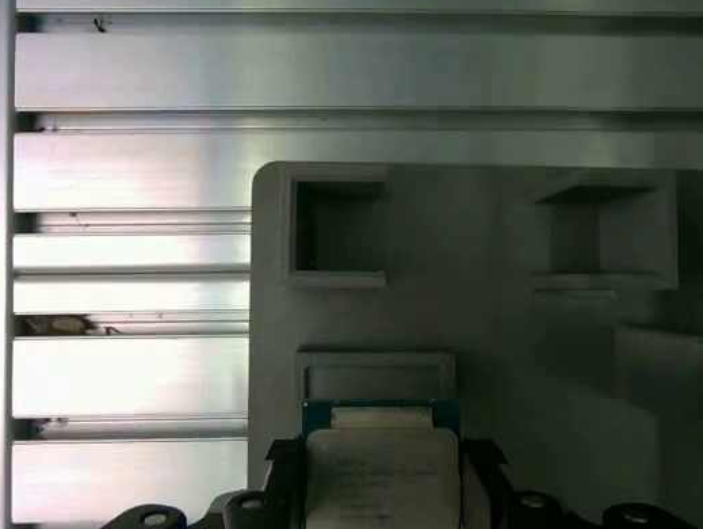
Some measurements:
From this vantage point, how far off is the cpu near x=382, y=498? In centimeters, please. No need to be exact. About 15 centimeters from the camera.
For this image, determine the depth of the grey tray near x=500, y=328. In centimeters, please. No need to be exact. 21 centimeters.
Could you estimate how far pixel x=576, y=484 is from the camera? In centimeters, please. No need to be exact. 21 centimeters from the camera.
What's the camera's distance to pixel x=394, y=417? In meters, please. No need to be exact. It's roughly 0.15 meters from the lens.
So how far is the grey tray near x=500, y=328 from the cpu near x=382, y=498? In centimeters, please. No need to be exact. 9 centimeters or so.
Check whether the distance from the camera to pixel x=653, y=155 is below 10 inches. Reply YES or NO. YES
